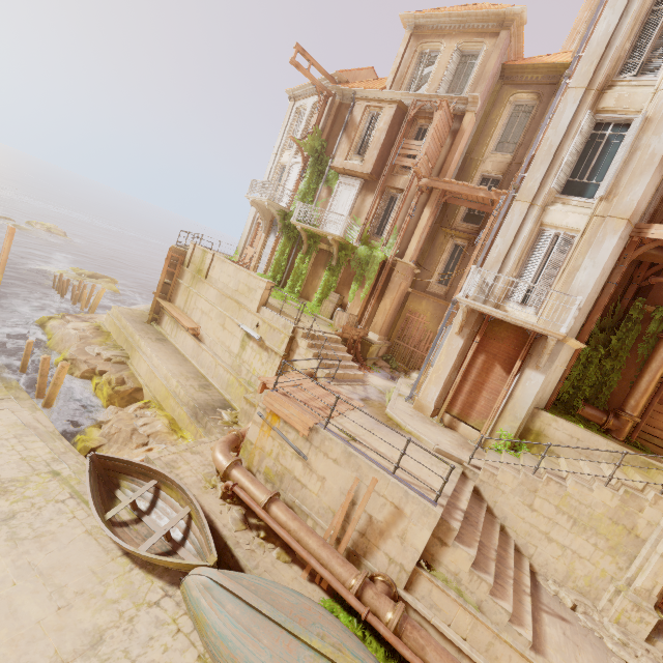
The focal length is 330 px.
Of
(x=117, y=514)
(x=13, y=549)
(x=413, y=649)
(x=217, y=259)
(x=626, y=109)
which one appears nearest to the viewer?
(x=413, y=649)

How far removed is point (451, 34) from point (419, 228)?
1010 cm

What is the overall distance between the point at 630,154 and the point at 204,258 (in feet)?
61.1

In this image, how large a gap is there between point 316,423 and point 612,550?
7.70 metres

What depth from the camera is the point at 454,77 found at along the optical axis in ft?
57.0

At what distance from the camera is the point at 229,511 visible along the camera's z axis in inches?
363

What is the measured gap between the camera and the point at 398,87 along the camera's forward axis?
18391 mm

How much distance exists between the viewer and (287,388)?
10094 millimetres

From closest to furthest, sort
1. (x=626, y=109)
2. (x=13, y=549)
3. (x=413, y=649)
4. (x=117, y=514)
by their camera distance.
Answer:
(x=413, y=649)
(x=13, y=549)
(x=117, y=514)
(x=626, y=109)

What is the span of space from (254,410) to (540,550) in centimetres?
1004

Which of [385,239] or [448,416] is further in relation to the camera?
[385,239]

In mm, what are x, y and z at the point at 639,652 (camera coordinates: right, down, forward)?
(6591, 6857, 7090)

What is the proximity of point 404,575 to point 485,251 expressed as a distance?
10572 mm

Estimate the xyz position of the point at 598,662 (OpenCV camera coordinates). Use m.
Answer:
(5.37, 6.66, 6.67)

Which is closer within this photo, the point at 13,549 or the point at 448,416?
the point at 13,549

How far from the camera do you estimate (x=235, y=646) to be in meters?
5.91

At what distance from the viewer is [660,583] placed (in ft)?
24.0

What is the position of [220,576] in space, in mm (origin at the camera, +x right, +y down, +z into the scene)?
(-2219, 4882, 6605)

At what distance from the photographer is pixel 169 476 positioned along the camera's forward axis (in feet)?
30.6

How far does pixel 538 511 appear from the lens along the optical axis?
342 inches

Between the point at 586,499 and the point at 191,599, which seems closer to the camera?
the point at 191,599

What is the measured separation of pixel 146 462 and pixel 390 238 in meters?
15.1

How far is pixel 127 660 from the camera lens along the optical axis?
590 centimetres
